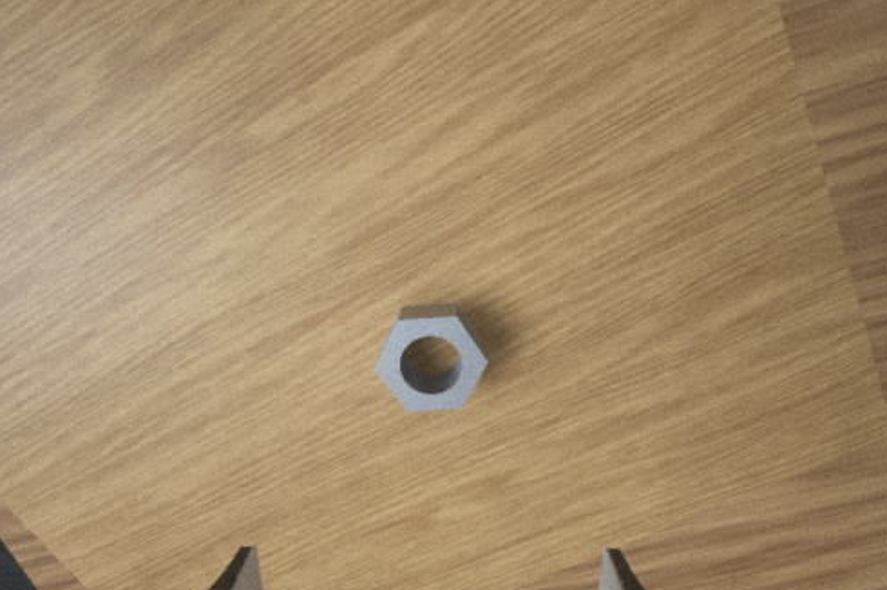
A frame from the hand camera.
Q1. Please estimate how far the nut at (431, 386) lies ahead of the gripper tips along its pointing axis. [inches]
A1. 4.1 inches

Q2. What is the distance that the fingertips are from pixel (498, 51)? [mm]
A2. 172 millimetres

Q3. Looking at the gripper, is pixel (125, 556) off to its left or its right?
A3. Left

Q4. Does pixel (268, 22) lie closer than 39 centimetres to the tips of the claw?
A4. Yes

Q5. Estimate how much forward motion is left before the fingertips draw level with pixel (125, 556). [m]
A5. 0.119 metres

